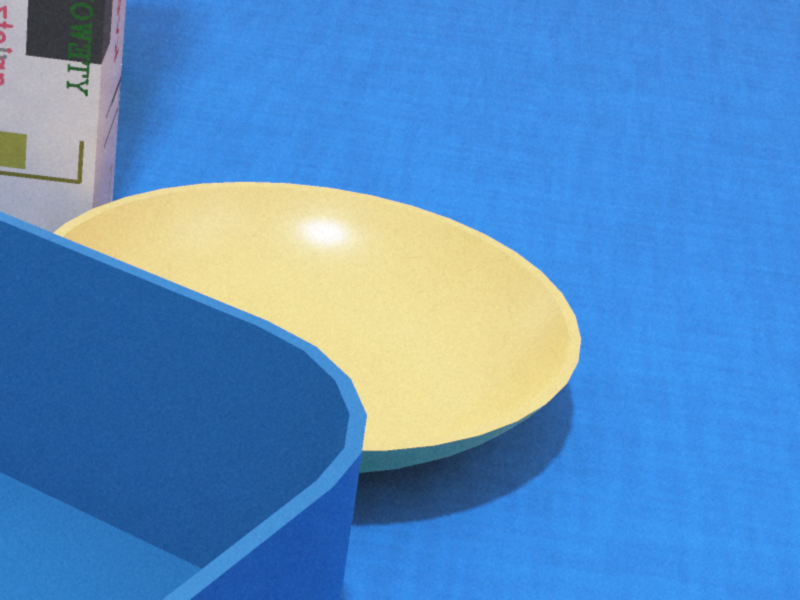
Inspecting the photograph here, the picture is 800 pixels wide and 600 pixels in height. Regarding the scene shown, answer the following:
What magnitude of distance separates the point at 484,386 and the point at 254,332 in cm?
12.0

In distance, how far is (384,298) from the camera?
1.747ft

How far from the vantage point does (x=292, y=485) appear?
1.288ft

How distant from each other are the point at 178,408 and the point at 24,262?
4.7 cm

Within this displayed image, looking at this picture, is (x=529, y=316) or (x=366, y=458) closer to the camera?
(x=366, y=458)

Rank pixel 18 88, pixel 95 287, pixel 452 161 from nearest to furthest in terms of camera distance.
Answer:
pixel 95 287 → pixel 18 88 → pixel 452 161

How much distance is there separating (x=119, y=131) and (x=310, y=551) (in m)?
0.32

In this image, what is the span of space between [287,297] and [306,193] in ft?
0.11

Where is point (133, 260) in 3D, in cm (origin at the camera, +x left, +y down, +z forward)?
(7.2, -1.1, 51.7)

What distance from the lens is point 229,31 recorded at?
2.391ft

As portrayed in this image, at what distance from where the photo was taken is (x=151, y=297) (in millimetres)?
398

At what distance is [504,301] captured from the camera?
1.699ft

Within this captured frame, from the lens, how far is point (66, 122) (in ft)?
1.67

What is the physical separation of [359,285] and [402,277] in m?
0.01

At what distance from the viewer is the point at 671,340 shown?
0.55 meters

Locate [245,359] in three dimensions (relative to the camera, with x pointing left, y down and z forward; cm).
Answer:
(3.2, 1.2, 39.1)

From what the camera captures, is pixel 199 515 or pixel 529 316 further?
pixel 529 316

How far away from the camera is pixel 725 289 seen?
58.5 cm

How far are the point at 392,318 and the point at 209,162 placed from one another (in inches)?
4.71

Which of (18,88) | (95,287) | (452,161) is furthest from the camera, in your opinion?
(452,161)

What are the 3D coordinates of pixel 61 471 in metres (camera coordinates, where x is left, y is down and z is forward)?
(0.076, 0.039, 0.431)

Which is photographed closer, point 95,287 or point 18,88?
point 95,287

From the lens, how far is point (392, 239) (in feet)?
1.77
